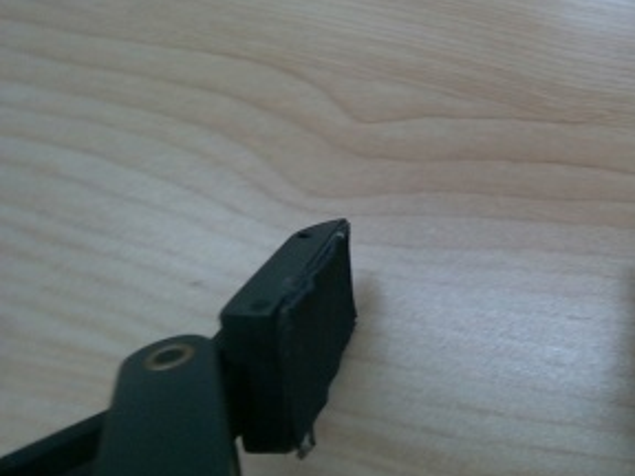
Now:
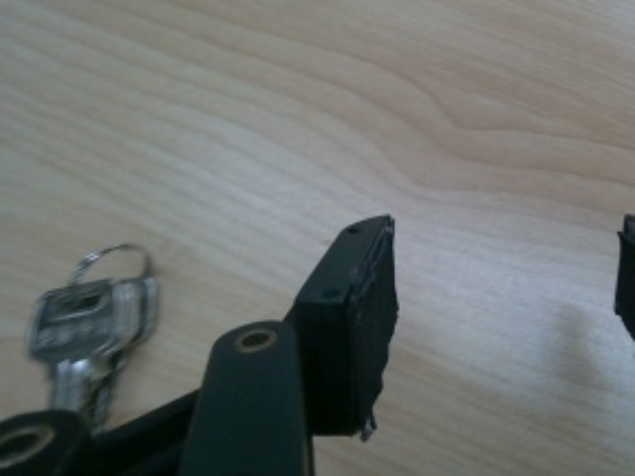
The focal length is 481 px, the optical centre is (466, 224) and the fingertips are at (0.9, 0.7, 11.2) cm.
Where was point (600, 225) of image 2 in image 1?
[543, 217]
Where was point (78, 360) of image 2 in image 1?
out of view
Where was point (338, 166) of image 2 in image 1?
[209, 186]
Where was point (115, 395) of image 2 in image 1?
out of view
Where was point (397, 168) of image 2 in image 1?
[285, 179]
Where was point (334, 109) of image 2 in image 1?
[201, 118]
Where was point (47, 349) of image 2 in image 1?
out of view
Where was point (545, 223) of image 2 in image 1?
[475, 223]
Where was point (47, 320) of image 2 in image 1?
out of view
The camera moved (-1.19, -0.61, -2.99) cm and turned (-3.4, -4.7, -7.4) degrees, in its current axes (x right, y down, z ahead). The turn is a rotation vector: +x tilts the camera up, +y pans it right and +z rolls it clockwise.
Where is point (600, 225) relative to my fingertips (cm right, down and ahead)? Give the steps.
Match in image 1: (543, 217)
Lens distortion: small
Corrected for the turn = (543, 217) rotated by (3.4, 4.7, 7.4) degrees = (586, 201)
Shift in y = 201 − 225 = -24 px
Pixels from centre = 201 − 224 = -23 px
Depth = (focal length × move down − pixels from centre × move ahead) ÷ shift = (481 × (-0.61) − (-23) × (-2.99)) ÷ (-24) = (-293.41 − 68.77) ÷ (-24) = -362.18 ÷ (-24) = 15.1 cm
Right of the camera = (x − centre x) × depth ÷ focal length = (600 − 466) × 15.1 ÷ 481 = 4.2 cm
Down from the camera = (y − centre y) × depth ÷ focal length = (225 − 224) × 15.1 ÷ 481 = 0.0 cm
From the fingertips = (right, down, depth) − fingertips = (4.2, 0.0, 15.1) − (0.9, 0.7, 11.2) = (3.3, -0.7, 3.9) cm
Would closing now pinch that exact spot? no
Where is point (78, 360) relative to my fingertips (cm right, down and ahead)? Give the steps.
Match in image 1: out of view, so can't triangulate
Estimated depth ≈ 12.2 cm
Right of the camera ≈ -10.0 cm
Down from the camera ≈ 3.5 cm
From the fingertips = (right, down, depth) − fingertips = (-10.0, 3.5, 12.2) − (0.9, 0.7, 11.2) = (-10.9, 2.8, 1.0) cm
Would closing now pinch that exact spot? no
